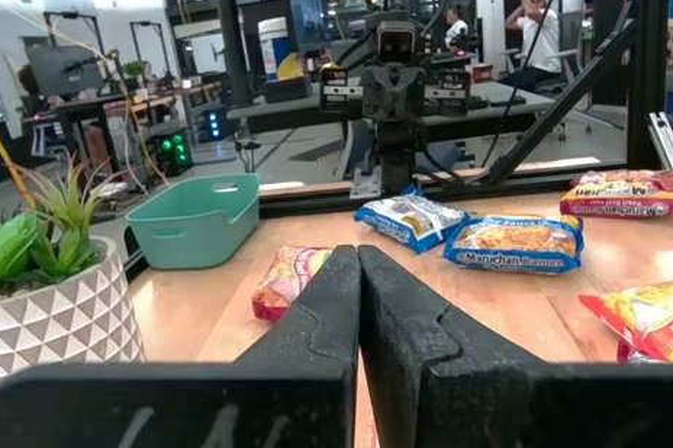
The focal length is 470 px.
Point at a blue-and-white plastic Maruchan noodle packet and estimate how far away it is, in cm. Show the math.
Pixel: (519, 244)
Edge pixels: (446, 245), (583, 245)
Span in pixels = 583 − 446 = 137 px
True span ≈ 13.6 cm
Distance = focal length × true span ÷ span in pixels = 470 × 13.6 ÷ 137 = 46.7 cm
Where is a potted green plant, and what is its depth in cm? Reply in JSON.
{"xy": [22, 280], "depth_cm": 32.9}
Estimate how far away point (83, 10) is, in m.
5.23
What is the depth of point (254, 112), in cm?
115.8
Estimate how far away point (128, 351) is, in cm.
37.4
